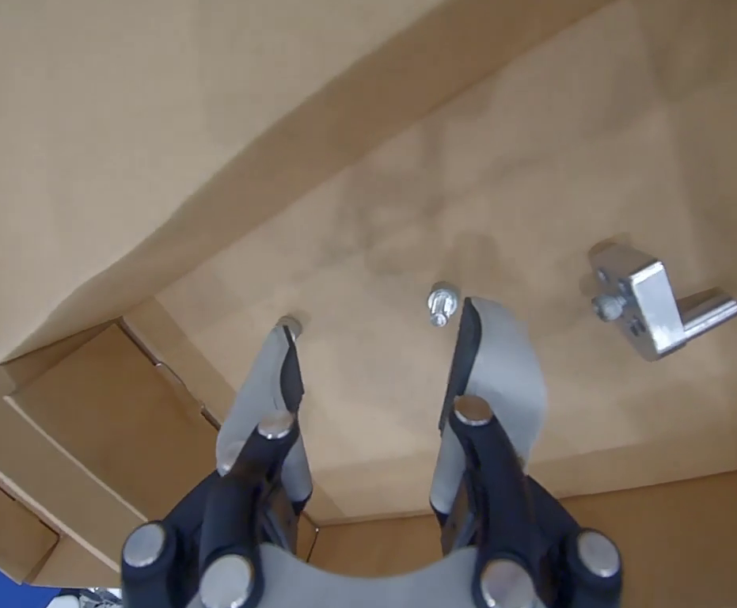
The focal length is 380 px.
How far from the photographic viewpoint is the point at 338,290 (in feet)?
0.549

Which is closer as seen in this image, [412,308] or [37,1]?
[37,1]

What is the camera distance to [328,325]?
0.178 metres

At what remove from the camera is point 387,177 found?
0.140 metres

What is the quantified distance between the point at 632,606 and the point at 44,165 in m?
0.269

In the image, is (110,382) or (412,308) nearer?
(412,308)

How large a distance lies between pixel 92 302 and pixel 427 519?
21.4cm

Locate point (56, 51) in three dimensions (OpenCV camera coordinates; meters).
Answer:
(-0.082, -0.067, 0.095)

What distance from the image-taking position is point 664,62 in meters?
0.107

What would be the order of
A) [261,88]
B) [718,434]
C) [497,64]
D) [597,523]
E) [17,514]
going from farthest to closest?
[17,514] > [597,523] > [718,434] > [497,64] > [261,88]

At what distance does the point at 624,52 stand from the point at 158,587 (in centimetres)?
17.1

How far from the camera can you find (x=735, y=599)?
12.6 centimetres

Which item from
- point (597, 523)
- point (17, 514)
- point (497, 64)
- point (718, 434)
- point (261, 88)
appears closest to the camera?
point (261, 88)

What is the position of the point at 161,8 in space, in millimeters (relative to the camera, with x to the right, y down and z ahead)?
(-44, -64, 80)

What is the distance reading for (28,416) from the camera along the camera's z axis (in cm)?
15.6

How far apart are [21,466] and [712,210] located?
377 millimetres

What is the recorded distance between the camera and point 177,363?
21.8 centimetres

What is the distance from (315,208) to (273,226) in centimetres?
2.1

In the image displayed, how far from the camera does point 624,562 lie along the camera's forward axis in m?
0.157

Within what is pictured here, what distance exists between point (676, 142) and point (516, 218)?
4.9cm

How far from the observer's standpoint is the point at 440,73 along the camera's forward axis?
0.309 feet

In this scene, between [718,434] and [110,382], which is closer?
[718,434]

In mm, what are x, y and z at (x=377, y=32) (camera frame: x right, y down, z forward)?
(2, -47, 66)
